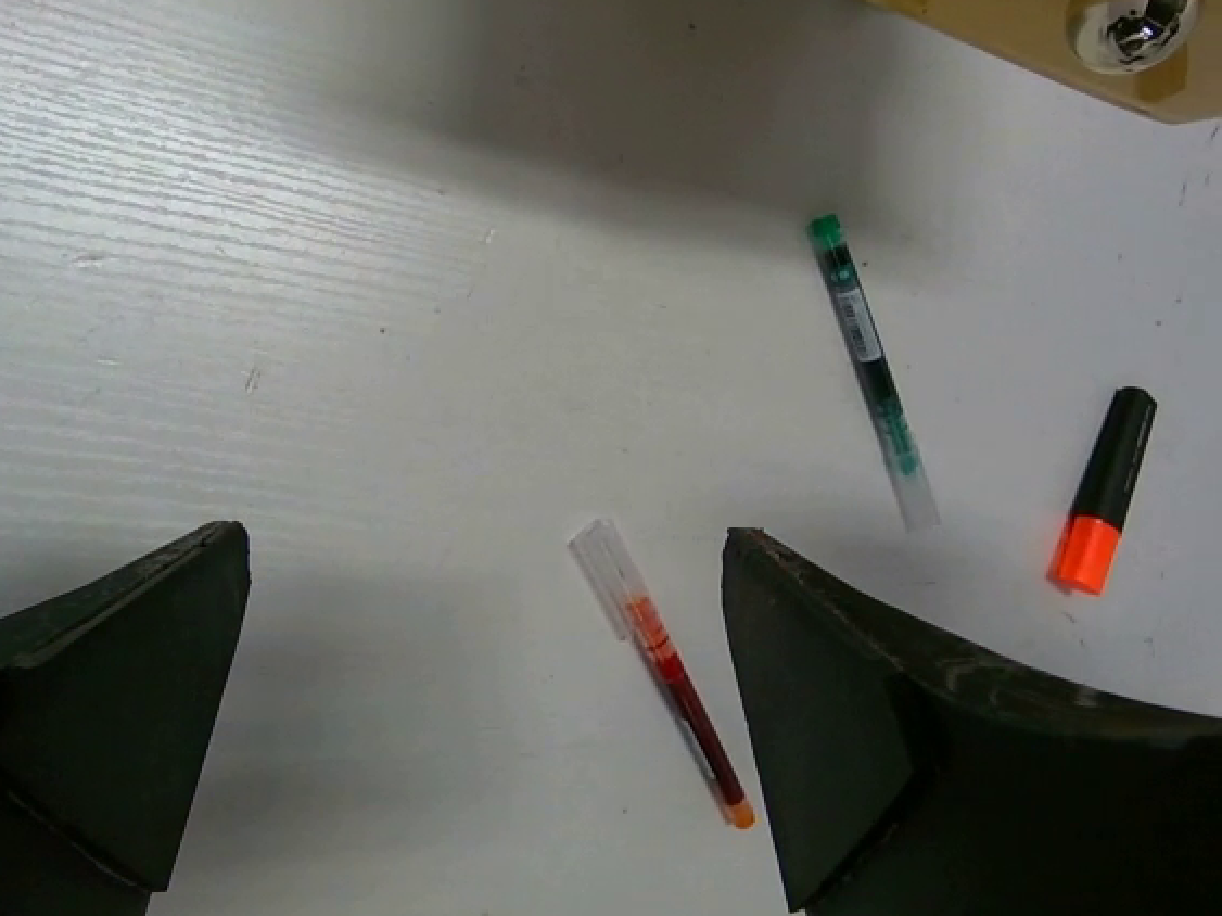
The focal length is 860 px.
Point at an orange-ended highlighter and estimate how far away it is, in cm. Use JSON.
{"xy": [1095, 528], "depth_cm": 40.9}
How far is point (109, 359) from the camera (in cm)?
21.4
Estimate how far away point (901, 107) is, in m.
0.336
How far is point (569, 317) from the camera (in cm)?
27.5
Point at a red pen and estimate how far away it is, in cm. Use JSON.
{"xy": [602, 554], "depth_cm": 28.9}
